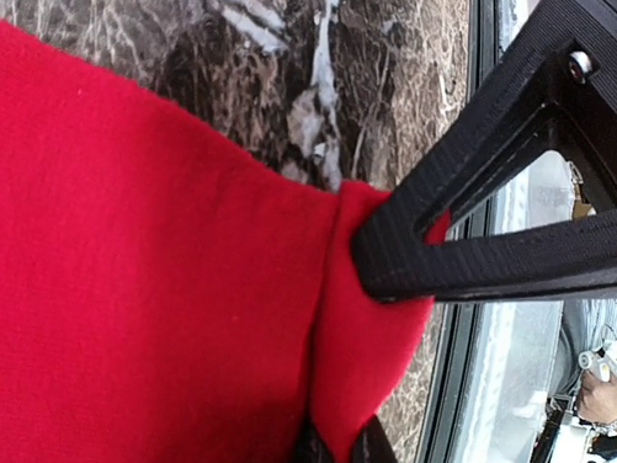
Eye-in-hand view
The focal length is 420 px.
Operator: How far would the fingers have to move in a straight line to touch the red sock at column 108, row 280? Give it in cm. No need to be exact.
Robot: The red sock at column 108, row 280 is 7 centimetres away.
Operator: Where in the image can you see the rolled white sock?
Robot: I can't tell, because I don't see any rolled white sock.
